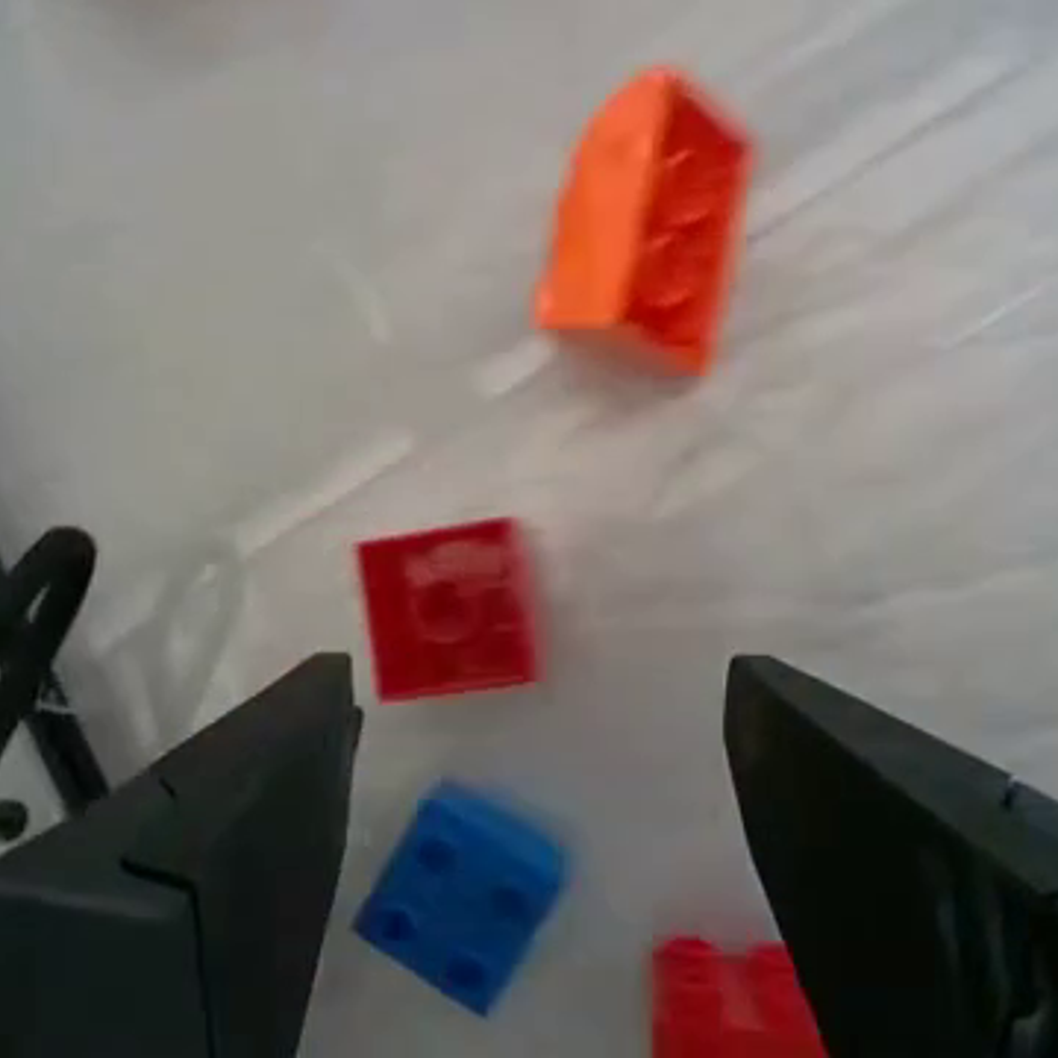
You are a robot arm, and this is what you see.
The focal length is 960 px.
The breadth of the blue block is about 31 millimeters.
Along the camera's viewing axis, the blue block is 183 millimeters out.
